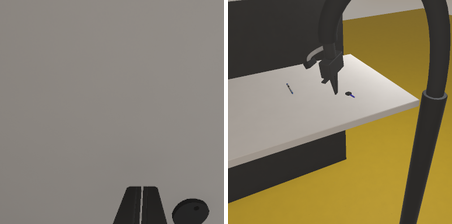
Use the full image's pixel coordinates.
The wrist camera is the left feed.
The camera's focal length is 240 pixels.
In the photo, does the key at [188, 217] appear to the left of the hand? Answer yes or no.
No

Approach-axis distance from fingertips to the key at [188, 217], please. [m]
That'd be 0.011 m.

